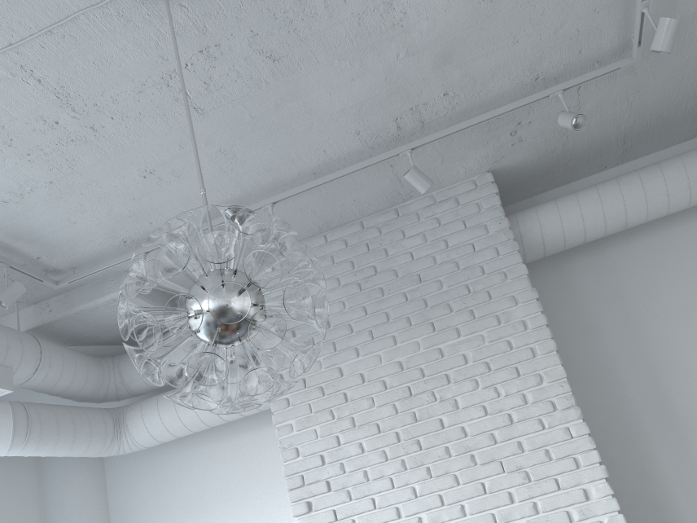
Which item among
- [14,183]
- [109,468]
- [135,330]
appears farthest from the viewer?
[109,468]

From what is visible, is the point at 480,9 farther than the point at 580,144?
No

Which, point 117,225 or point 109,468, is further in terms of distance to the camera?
point 109,468

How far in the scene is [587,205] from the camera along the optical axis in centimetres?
420

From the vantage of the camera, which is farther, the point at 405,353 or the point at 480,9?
the point at 405,353

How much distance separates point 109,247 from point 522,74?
2395mm

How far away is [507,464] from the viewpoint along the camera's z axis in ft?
12.3

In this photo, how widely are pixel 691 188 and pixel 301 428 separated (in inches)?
101

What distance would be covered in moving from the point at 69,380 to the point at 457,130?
276 cm

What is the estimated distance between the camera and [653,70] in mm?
3797

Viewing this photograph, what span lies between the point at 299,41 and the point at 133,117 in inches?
31.3

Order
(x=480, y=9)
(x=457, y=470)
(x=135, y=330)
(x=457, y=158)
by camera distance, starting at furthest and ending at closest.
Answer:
(x=457, y=158), (x=457, y=470), (x=480, y=9), (x=135, y=330)

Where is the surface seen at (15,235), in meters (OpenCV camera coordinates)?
(-1.72, -0.14, 3.68)

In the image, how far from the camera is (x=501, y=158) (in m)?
4.24

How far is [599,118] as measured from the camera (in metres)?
4.11

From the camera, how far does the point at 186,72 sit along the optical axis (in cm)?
293

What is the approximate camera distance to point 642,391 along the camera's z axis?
167 inches

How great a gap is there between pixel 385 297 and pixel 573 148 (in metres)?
1.44

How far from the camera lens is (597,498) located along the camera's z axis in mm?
3598

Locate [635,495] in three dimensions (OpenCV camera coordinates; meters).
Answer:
(1.60, 1.30, 4.07)

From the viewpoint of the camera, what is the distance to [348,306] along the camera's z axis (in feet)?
14.1

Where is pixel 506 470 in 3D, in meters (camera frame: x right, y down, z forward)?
(0.81, 1.08, 3.75)

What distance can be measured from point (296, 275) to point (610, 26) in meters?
2.19
